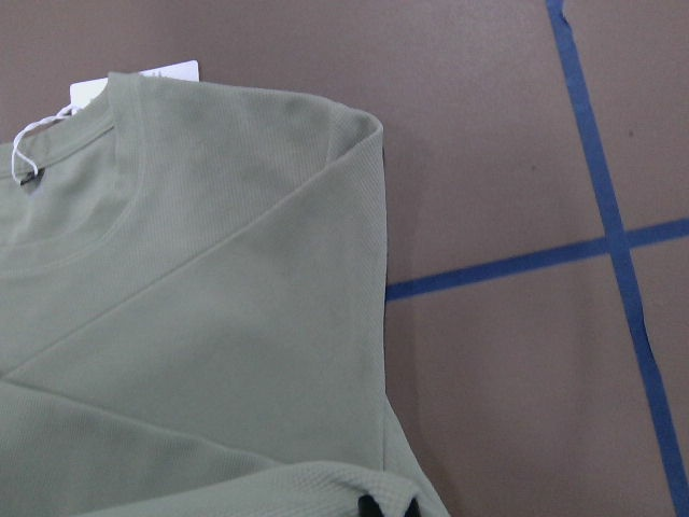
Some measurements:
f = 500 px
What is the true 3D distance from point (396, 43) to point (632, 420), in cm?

25.8 cm

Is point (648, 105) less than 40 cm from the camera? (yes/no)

yes

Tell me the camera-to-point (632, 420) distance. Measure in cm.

27.3 cm

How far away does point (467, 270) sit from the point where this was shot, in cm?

29.4 cm

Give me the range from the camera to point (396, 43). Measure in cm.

30.9 cm

